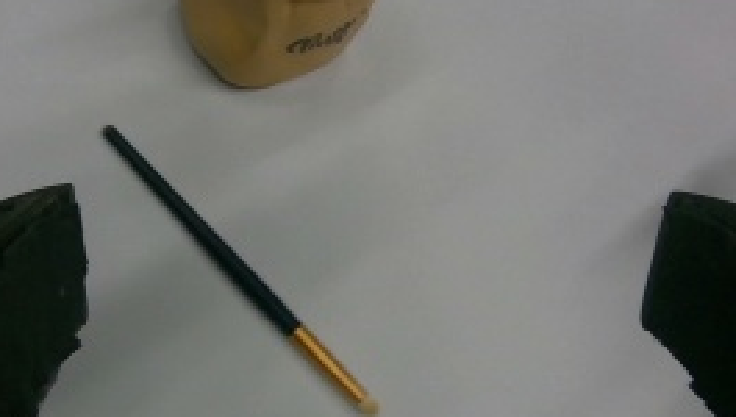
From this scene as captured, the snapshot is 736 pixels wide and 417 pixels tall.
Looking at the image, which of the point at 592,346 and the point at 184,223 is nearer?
the point at 184,223

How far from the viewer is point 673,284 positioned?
0.089 metres

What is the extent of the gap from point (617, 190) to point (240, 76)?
0.661ft

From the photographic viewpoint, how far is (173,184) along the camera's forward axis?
0.233 m

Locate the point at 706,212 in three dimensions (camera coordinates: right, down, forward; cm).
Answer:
(4.5, 0.0, 8.5)

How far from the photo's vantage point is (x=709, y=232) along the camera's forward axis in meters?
0.083

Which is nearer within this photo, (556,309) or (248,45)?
(248,45)

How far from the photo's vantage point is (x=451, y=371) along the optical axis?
0.250 metres

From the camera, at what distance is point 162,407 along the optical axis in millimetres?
203

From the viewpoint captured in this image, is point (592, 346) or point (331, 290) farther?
point (592, 346)

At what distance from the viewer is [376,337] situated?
0.243 metres

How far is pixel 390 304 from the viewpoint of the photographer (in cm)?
25.1

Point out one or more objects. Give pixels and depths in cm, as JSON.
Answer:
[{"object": "stick", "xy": [234, 265], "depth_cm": 22.8}]

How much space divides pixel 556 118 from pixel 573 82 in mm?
30

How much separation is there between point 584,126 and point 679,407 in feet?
0.468

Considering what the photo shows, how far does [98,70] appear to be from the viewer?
0.782 ft

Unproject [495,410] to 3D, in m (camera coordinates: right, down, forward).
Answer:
(0.051, 0.081, 0.252)

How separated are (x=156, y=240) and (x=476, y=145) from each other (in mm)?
158
